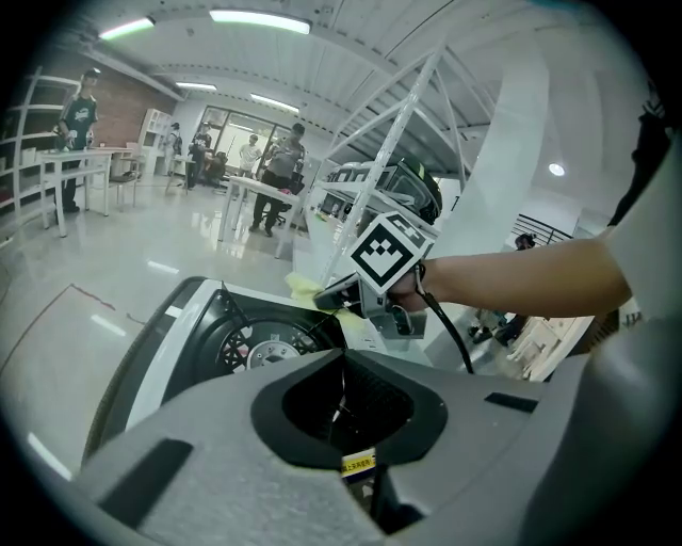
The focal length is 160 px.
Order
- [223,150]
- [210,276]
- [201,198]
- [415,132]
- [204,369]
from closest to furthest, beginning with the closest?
[204,369] < [415,132] < [210,276] < [201,198] < [223,150]

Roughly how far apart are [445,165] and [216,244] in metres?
2.261

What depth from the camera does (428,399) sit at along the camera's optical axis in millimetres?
49

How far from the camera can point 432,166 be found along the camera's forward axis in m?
0.919

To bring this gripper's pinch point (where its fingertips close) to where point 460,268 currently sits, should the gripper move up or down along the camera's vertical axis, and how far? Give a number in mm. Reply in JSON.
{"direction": "up", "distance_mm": 56}

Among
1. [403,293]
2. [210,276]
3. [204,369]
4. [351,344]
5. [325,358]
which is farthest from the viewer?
[210,276]

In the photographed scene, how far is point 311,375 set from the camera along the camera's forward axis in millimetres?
72

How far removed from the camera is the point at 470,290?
170 millimetres

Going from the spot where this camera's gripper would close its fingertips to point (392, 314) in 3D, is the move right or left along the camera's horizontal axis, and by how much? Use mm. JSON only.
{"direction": "right", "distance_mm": 62}

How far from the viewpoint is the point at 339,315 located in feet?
0.997

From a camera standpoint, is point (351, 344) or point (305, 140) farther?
point (305, 140)

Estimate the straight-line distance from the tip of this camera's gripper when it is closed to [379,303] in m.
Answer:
0.087

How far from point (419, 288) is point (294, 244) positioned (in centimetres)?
222.0

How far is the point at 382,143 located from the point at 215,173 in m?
4.980

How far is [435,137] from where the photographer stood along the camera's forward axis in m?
0.586

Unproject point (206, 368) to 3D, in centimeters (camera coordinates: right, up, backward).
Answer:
(-13.8, -10.2, -12.1)

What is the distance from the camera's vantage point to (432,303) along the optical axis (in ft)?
0.567

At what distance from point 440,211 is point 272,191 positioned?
167.0 centimetres

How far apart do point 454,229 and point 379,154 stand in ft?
1.601

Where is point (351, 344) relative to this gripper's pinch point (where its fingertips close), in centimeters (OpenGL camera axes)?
(1.0, -6.9, -13.7)

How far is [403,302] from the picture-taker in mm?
209

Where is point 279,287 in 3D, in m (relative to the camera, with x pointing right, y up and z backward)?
(-0.573, -0.165, -1.467)

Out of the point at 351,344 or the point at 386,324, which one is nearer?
the point at 386,324

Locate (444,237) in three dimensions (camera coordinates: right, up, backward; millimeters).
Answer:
(519, 163, -705)

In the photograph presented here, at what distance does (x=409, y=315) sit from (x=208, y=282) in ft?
1.048

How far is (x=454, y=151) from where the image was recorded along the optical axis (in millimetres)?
600

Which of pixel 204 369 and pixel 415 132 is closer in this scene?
pixel 204 369
